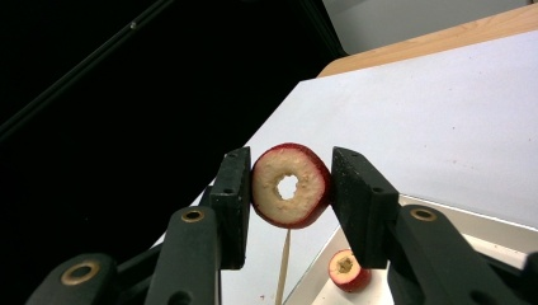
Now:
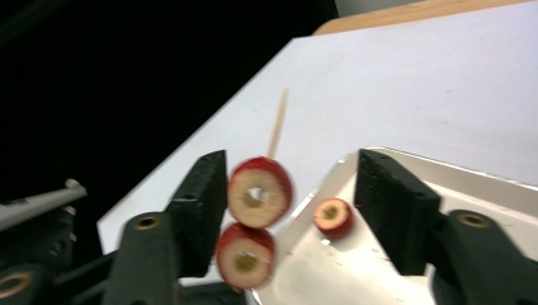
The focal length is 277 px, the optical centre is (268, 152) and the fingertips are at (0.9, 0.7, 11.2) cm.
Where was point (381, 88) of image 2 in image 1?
[386, 127]
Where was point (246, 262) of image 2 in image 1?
out of view
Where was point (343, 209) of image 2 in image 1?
[356, 262]
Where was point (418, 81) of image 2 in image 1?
[422, 119]
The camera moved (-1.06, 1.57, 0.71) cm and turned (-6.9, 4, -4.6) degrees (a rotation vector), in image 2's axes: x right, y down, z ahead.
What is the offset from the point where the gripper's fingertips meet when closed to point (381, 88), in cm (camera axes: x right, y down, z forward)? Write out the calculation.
In image 1: (386, 127)
Lens distortion: small
Corrected for the turn = (386, 127) rotated by (6.9, -4, 4.6) degrees = (368, 103)
Disparity in y = 103 - 88 = 15 px
Pixels from centre = 103 - 152 = -49 px
Depth = (focal length × move down - pixels from centre × move ahead) / disparity = (277 × 1.57 - (-49) × 0.71) / 15 = (434.89 - (-34.79)) / 15 = 469.68 / 15 = 31.3 cm
Right of the camera = (x - centre x) × depth / focal length = (381 - 268) × 31.3 / 277 = 12.8 cm
Down from the camera = (y - centre y) × depth / focal length = (88 - 152) × 31.3 / 277 = -7.2 cm
From the fingertips = (right, down, depth) - fingertips = (12.8, -7.2, 31.3) - (0.9, 0.7, 11.2) = (11.9, -7.9, 20.1) cm
Would closing now pinch that exact spot? no
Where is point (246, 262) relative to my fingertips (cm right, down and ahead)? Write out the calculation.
In image 1: out of view, so can't triangulate
Estimated depth ≈ 12.1 cm
Right of the camera = (x - centre x) × depth / focal length = (246 - 268) × 12.1 / 277 = -1.0 cm
Down from the camera = (y - centre y) × depth / focal length = (262 - 152) × 12.1 / 277 = 4.8 cm
From the fingertips = (right, down, depth) - fingertips = (-1.0, 4.8, 12.1) - (0.9, 0.7, 11.2) = (-1.9, 4.1, 0.9) cm
Would closing now pinch that exact spot? no
